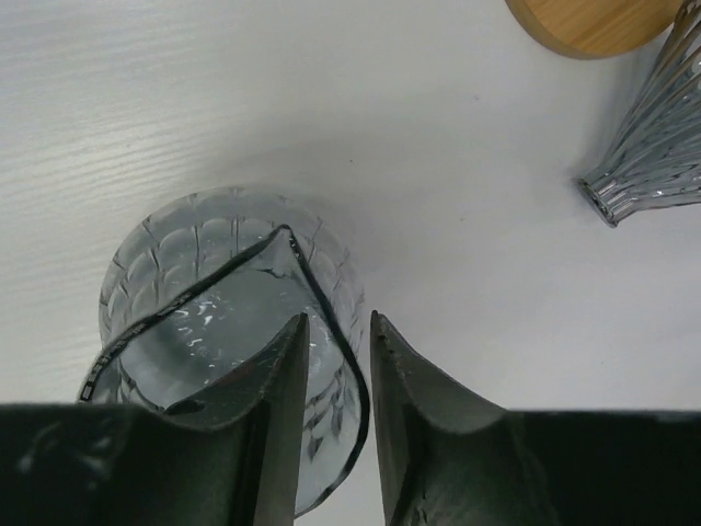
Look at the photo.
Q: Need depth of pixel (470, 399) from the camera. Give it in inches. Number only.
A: 3.1
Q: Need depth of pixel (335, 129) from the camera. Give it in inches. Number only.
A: 7.8
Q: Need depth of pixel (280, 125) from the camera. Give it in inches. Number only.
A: 7.5
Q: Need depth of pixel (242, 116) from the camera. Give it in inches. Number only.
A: 7.3
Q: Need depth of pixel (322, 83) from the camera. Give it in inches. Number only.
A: 7.5
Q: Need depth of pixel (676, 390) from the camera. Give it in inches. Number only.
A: 11.6
